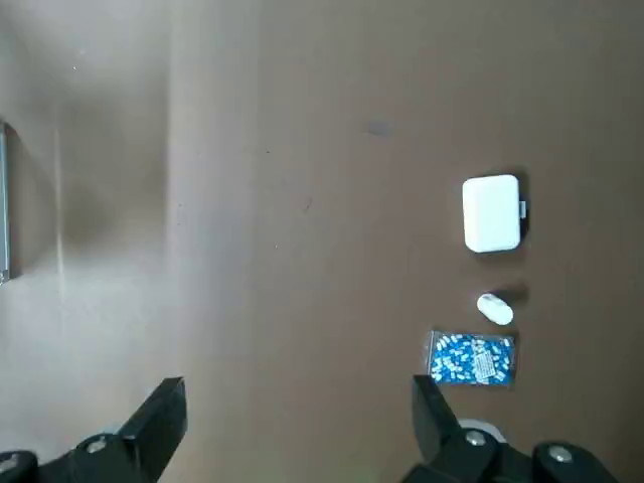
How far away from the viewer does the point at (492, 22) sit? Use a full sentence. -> The camera is separated from the point at (492, 22) by 21.5 in.
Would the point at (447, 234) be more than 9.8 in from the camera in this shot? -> Yep
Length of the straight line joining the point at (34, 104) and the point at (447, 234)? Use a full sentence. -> Going straight from the point at (34, 104) to the point at (447, 234) covers 25.1 in.
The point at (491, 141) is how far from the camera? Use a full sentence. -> The image puts the point at (491, 141) at a depth of 22.5 in.
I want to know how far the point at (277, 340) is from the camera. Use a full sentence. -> The range from the camera to the point at (277, 340) is 24.3 in.
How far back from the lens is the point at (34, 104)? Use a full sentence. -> Judging by eye, the point at (34, 104) is 22.1 in from the camera.
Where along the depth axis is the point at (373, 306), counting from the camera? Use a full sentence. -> Seen from the camera, the point at (373, 306) lies at a depth of 24.0 in.
